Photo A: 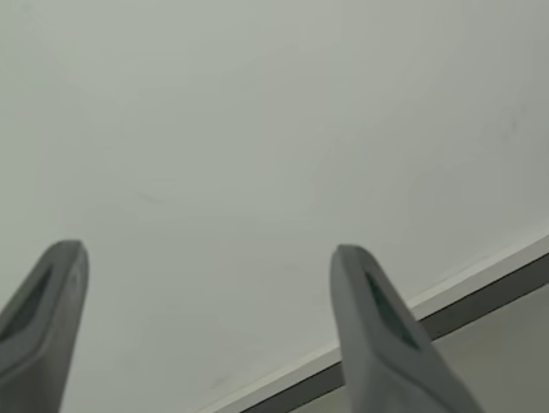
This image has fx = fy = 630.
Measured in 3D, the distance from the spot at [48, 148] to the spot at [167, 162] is 13.3 centimetres.
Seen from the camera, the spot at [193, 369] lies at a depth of 82.6 centimetres.
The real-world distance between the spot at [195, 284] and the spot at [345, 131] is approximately 26.3 centimetres.
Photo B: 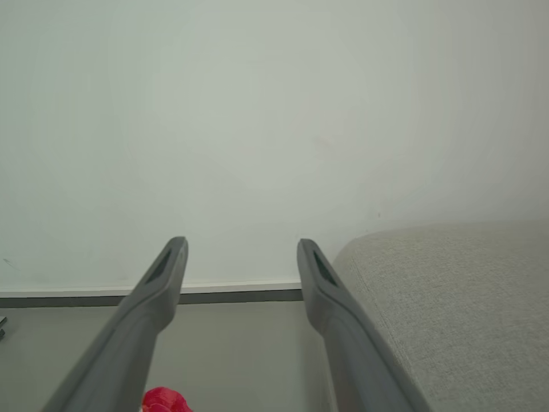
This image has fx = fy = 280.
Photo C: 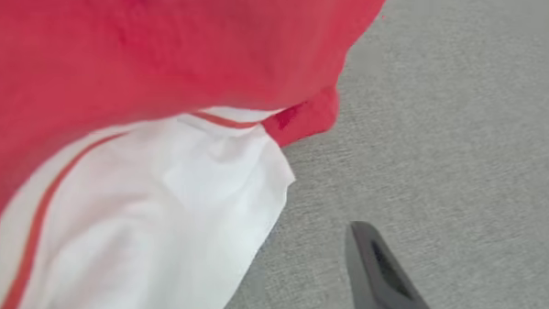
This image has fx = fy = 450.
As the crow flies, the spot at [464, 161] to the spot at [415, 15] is 9.0 centimetres.
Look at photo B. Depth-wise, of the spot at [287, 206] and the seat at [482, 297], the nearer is the seat at [482, 297].
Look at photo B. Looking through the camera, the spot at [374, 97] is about 58.5 centimetres away.
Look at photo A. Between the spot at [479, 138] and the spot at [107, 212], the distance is 41.2 centimetres.
